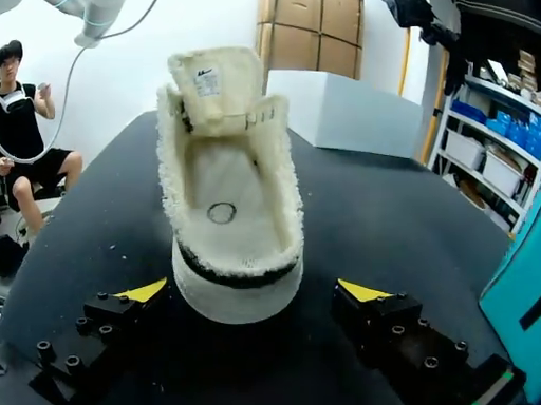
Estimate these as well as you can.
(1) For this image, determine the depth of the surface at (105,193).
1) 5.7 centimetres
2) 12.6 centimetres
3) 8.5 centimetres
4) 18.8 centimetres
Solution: 4
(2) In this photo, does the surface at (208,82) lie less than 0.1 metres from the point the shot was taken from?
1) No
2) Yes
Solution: 1
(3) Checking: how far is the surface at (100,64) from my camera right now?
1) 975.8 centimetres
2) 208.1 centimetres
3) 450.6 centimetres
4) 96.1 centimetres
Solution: 4
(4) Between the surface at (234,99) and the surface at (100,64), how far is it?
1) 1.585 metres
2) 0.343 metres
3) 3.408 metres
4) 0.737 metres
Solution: 1
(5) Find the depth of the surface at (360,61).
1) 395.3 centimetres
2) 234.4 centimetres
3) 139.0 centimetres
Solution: 3
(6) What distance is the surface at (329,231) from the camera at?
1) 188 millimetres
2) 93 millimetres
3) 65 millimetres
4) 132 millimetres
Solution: 1
